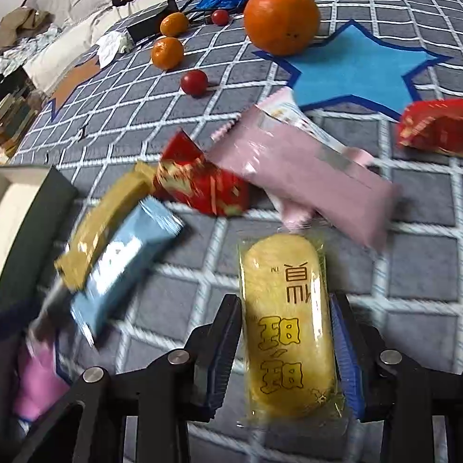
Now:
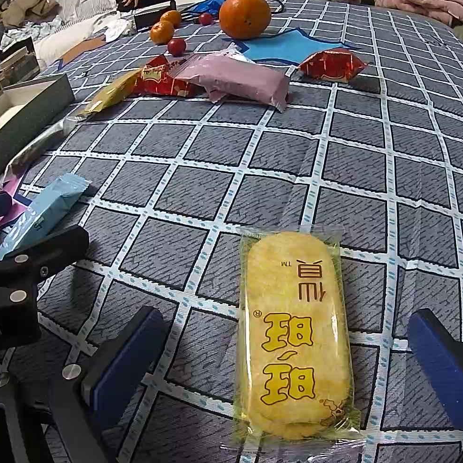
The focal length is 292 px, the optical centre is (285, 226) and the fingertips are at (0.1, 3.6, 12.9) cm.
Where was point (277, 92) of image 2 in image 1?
[382, 220]
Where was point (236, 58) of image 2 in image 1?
[305, 129]
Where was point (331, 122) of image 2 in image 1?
out of view
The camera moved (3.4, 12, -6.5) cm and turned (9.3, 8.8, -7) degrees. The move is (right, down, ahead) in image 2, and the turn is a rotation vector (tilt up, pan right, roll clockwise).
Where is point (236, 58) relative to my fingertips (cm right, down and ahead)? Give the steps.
Match in image 1: (305, 129)
Lens distortion: too large to triangulate
Depth by eye ~ 21.6 cm
Right of the camera ~ -4.1 cm
Down from the camera ~ -14.3 cm
Offset = (right, down, depth) - fingertips = (-4.1, -14.3, 21.6) - (0.1, 3.6, 12.9) = (-4.2, -17.9, 8.7) cm
Between the fingers? no
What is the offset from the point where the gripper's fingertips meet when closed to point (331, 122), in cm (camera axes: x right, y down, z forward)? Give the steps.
Match in image 1: out of view, so can't triangulate
Depth by eye ~ 19.0 cm
Right of the camera ~ 3.2 cm
Down from the camera ~ -7.1 cm
Offset = (right, down, depth) - fingertips = (3.2, -7.1, 19.0) - (0.1, 3.6, 12.9) = (3.1, -10.7, 6.1) cm
Between the fingers? no
